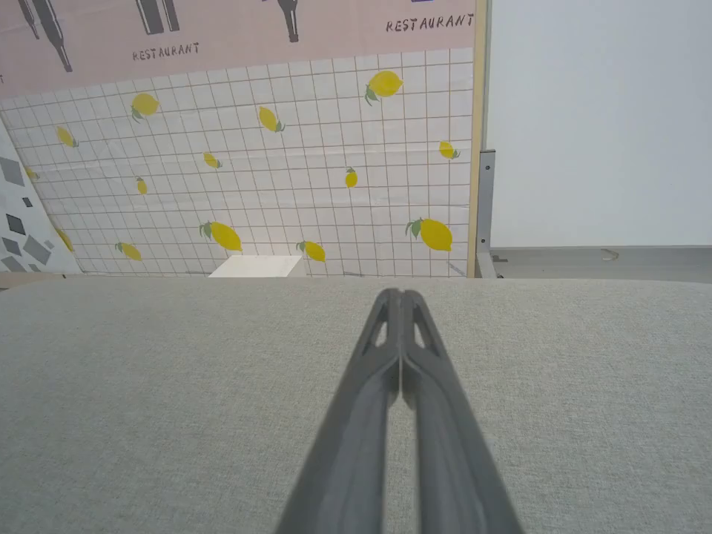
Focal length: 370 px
From the camera's viewpoint, the closer of the spot at (122, 448) and the spot at (153, 53) is the spot at (122, 448).
The camera is separated from the spot at (75, 261) by one thousand two hundred eighty-five millimetres.
Of the spot at (601, 320) and the spot at (185, 514), the one sitting further away is the spot at (601, 320).
The image puts the spot at (119, 343) at a depth of three hundred ninety-four millimetres.
Relative to the camera, the spot at (567, 58) sits at a depth of eight hundred forty-four millimetres.
